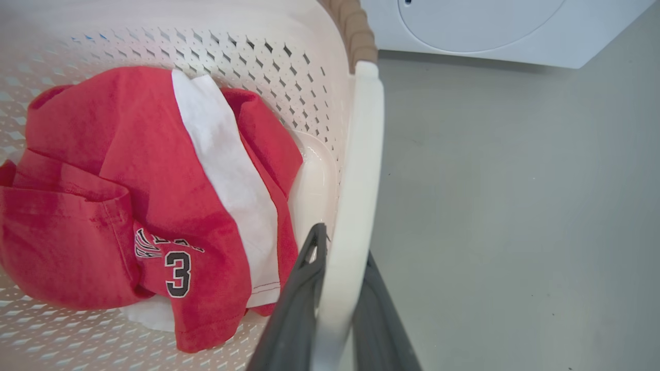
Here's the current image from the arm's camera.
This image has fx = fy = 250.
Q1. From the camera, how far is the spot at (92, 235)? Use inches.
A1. 6.2 inches.

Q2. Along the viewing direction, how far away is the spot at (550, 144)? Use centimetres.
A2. 19.0 centimetres.

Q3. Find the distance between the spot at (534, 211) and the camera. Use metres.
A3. 0.184 metres.

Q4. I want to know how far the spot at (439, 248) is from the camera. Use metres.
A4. 0.192 metres.

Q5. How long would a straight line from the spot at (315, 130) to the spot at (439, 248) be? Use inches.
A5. 5.1 inches.

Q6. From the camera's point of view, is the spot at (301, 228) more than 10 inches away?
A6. No.

